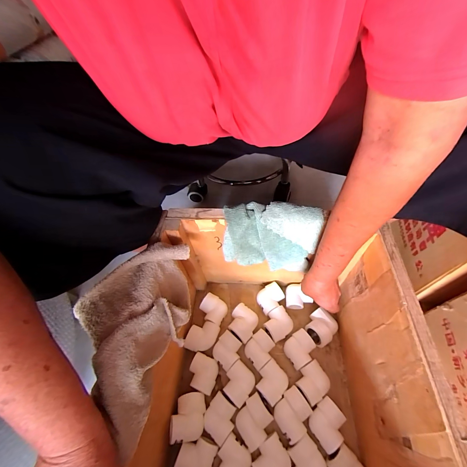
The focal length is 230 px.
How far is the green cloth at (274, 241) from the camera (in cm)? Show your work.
Edge pixels: (223, 236), (319, 236)
Actual size ≈ 16.1 cm
Size in pixels = 319 - 223 = 96 px
Depth = focal length · actual size / size in pixels = 230 · 16.1 / 96 = 38.6 cm
